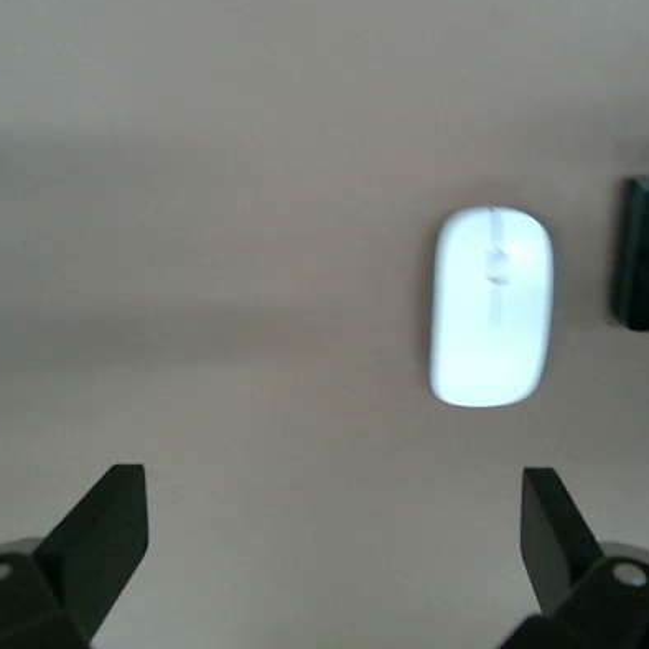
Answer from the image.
planar TCP move to the mouse at pixel [494, 307] (inches; use signs: + is left and up)	-2.8, +0.9
forward gap from the jaw tips along the gripper's pointing direction to the mouse at pixel [494, 307] (inches)	6.5
